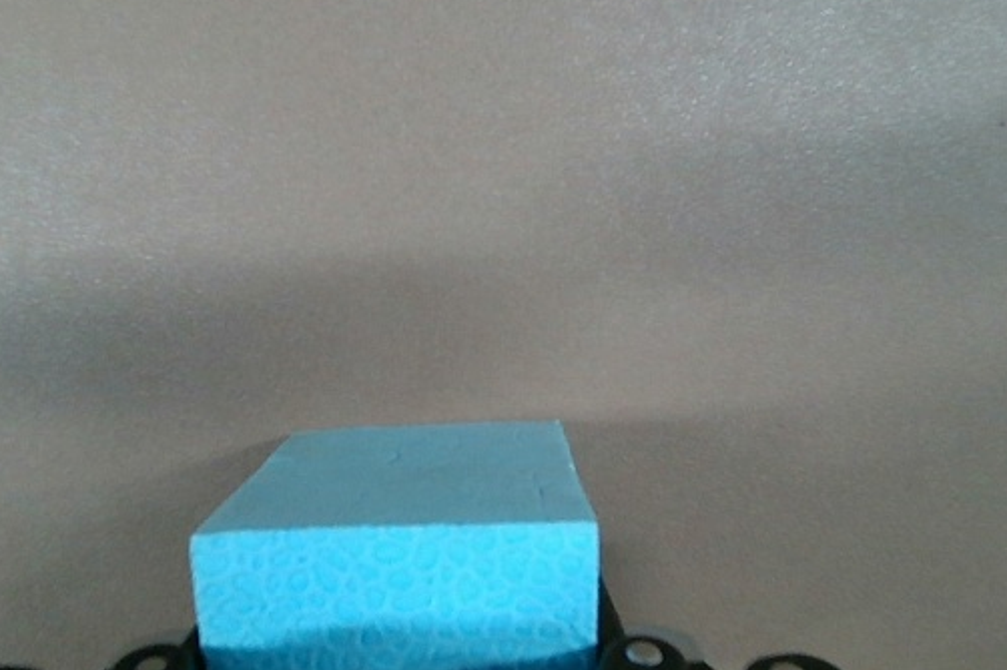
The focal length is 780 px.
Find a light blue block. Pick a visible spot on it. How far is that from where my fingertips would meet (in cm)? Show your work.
Where the fingertips would meet: pixel (421, 576), depth ≈ 16.4 cm
Light blue block: pixel (398, 576), depth ≈ 11.0 cm
Forward = object depth − fingertip depth = 11.0 − 16.4 = -5.4 cm
Right of the fingertips ≈ 0.0 cm
Down from the fingertips ≈ -2.0 cm
Straight-line distance = √(forward² + right² + down²) = √((-5.4)² + 0.0² + (-2.0)²) = 5.8 cm
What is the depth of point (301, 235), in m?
0.162
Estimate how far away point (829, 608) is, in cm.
17.3
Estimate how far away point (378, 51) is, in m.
0.157
